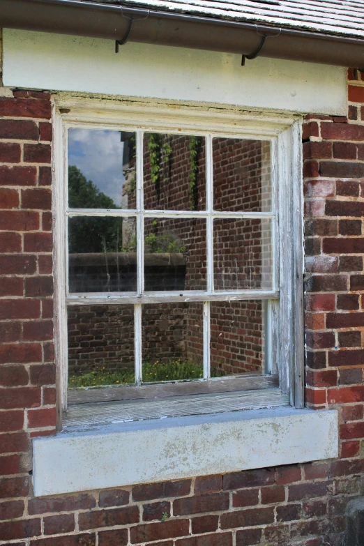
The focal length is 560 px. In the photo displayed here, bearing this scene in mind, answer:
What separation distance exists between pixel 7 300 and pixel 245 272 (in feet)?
4.96

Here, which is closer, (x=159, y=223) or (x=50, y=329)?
(x=50, y=329)

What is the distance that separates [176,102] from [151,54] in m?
0.29

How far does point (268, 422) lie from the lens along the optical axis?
328 cm

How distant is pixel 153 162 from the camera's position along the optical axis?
3.48m

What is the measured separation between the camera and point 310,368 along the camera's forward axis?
339 centimetres

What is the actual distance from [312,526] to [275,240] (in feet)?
5.82

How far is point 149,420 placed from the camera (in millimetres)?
3188

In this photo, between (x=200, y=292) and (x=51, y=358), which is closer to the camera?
(x=51, y=358)

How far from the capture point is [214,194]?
351cm

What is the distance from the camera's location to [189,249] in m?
3.54

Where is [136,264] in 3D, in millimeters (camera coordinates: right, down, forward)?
(-271, -50, 3312)

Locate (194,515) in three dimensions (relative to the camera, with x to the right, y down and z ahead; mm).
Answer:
(69, 1374, 3156)

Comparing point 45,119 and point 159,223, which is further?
point 159,223

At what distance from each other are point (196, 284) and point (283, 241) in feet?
2.03

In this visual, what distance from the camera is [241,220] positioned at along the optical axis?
3.56m

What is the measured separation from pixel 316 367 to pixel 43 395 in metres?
1.61

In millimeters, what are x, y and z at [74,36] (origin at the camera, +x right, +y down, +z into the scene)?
(-559, -1235, 2912)

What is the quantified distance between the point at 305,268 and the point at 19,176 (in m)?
1.76

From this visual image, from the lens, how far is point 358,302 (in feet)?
11.4

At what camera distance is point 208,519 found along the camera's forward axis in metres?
3.18
